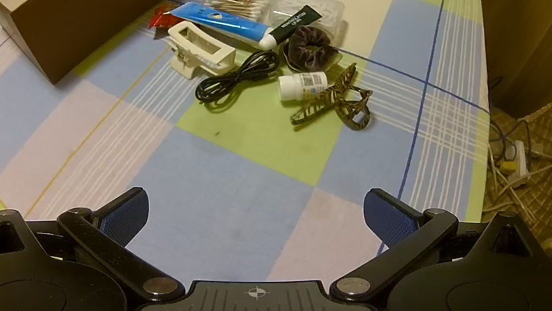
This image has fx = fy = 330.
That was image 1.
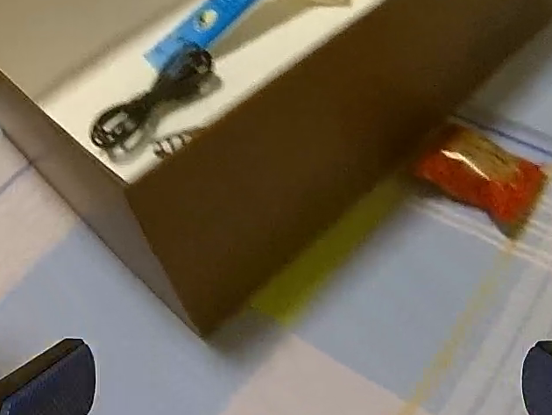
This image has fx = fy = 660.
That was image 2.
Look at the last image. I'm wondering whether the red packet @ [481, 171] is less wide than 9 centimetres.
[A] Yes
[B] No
[A]
